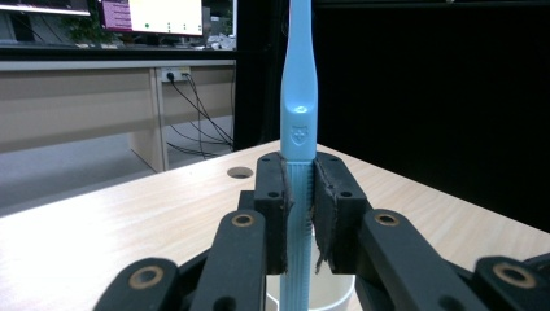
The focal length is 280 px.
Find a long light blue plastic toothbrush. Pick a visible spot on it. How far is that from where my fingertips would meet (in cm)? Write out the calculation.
Where the fingertips would meet: at (299, 174), depth ~ 11.4 cm
Long light blue plastic toothbrush: at (298, 86), depth ~ 9.4 cm
Forward = object depth - fingertip depth = 9.4 - 11.4 = -2.0 cm
Right of the fingertips ~ -0.2 cm
Down from the fingertips ~ -3.1 cm
Straight-line distance = sqrt(forward**2 + right**2 + down**2) = sqrt((-2.0)**2 + (-0.2)**2 + (-3.1)**2) = 3.7 cm
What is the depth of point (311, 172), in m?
0.100
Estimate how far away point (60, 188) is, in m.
1.441
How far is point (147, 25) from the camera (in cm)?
149.3
